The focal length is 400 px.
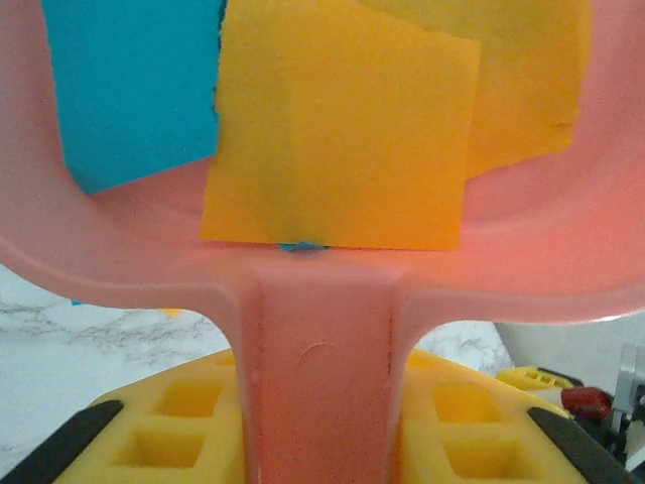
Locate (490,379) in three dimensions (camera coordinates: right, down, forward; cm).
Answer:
(3.3, 2.7, 7.6)

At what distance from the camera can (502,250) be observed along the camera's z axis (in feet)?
0.245

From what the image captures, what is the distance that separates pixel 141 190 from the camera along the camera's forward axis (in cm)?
8.8

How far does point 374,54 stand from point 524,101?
0.031 metres

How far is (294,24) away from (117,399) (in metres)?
0.076

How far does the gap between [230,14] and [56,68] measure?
0.119 feet

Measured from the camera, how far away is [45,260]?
0.215ft

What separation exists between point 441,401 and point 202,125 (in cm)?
7.0

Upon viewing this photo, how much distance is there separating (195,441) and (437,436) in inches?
1.53

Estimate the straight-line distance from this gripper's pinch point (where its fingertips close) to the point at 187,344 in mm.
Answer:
331

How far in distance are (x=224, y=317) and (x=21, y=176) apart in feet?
0.154

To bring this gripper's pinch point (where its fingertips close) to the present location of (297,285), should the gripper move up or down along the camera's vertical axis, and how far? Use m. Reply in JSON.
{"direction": "up", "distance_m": 0.022}

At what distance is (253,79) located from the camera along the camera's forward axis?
0.247 feet

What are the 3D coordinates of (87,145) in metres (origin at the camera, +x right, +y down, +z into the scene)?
(-0.048, -0.019, 0.080)

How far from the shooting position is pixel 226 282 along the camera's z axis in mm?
63

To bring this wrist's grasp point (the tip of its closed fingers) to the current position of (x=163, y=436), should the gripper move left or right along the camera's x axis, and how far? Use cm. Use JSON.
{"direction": "left", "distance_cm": 2.6}

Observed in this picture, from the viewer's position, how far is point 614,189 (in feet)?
0.242

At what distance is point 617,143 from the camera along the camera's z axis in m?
0.075

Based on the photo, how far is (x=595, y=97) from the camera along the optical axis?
7.6 centimetres

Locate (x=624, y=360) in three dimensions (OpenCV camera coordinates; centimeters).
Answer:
(23.2, 9.2, 29.8)

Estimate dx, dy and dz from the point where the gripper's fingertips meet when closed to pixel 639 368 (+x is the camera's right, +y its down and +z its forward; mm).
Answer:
(234, 65, 193)

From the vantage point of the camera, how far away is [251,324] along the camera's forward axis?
6.5 centimetres
